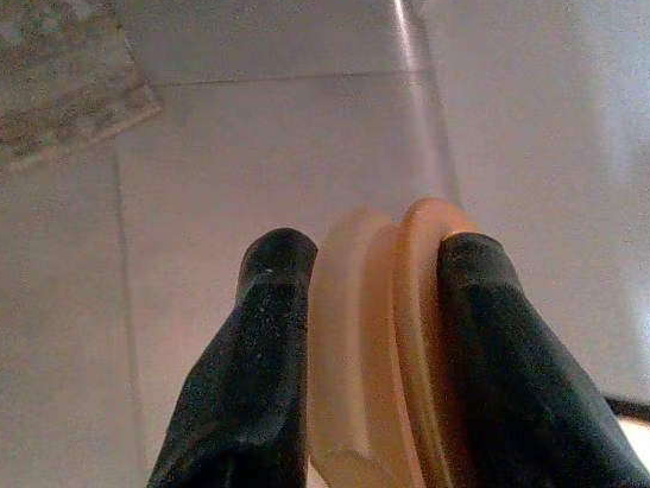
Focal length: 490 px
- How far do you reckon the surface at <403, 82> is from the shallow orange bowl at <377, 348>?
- 73.4cm.
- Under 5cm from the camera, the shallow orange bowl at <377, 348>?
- No.
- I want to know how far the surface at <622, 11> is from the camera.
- 38.5cm.
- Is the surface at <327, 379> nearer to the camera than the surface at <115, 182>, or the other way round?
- The surface at <327, 379>.
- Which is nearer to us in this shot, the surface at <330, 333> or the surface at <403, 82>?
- The surface at <330, 333>.
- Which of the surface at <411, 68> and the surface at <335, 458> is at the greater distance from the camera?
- The surface at <411, 68>.
